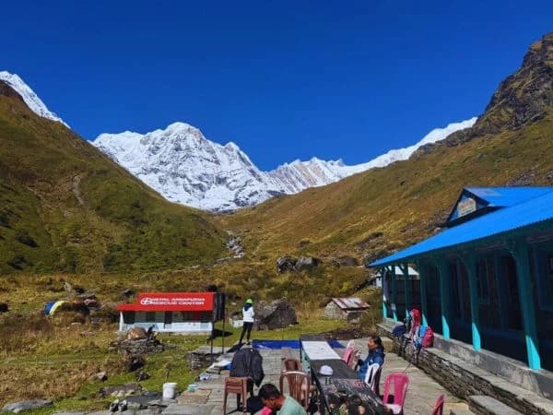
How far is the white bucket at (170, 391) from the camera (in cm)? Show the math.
Edge pixels: (169, 382), (169, 399)
Real size ≈ 35.3 cm
Size in the image = 399 - 382 = 17 px
Focal length ≈ 460 px
Distance = focal length · real size / size in the image = 460 · 35.3 / 17 = 955.2 cm
